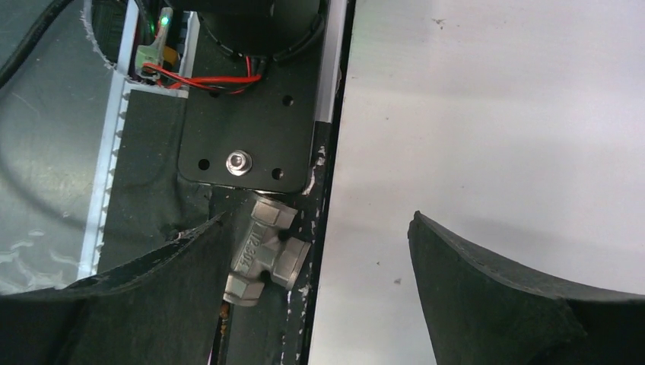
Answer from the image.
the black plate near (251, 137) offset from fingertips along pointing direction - 50 mm.
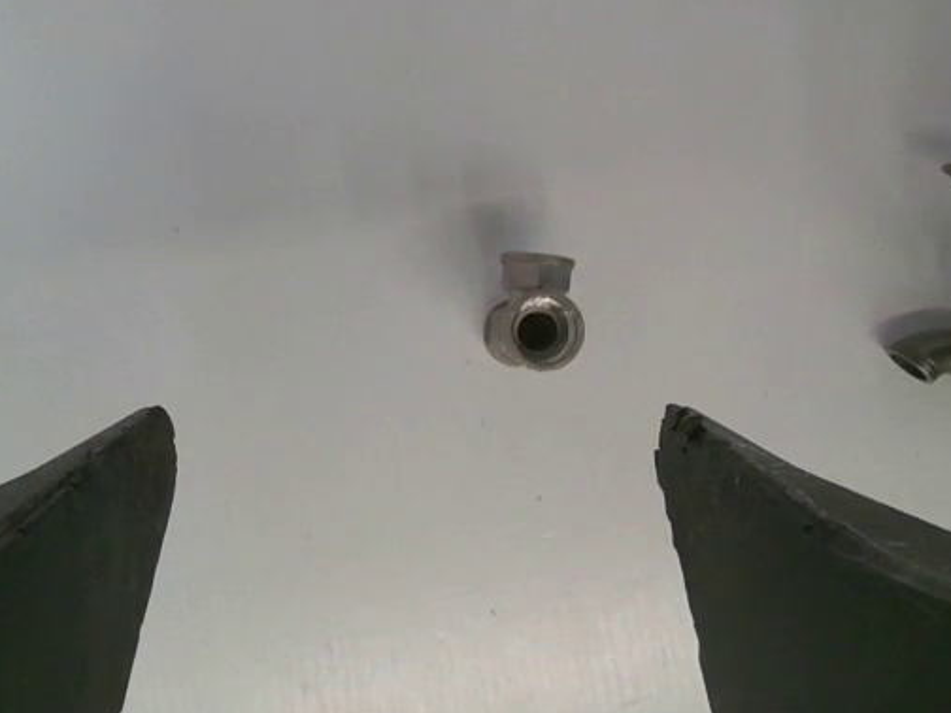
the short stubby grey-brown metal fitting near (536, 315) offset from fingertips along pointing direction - 92 mm.
